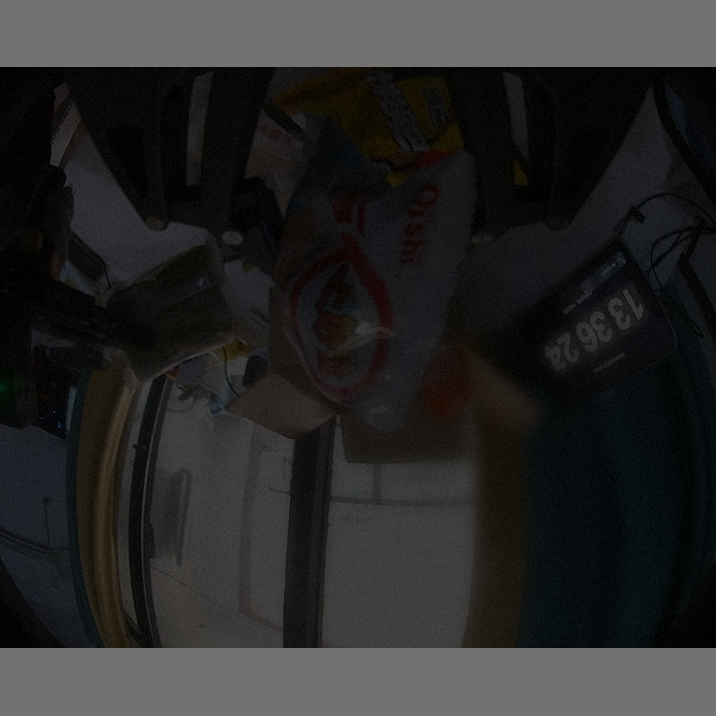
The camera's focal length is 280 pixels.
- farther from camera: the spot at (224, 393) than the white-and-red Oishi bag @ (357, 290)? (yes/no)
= Yes
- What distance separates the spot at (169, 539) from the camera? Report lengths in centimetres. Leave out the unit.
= 114
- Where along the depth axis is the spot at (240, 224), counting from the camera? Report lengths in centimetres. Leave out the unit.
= 7
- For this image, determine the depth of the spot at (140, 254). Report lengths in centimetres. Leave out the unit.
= 32
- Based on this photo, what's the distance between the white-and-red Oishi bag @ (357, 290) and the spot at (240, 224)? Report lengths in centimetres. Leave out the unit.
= 4
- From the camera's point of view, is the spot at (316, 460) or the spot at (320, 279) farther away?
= spot at (316, 460)
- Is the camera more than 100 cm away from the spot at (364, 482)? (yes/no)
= Yes
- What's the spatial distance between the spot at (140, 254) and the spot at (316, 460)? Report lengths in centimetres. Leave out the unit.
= 53
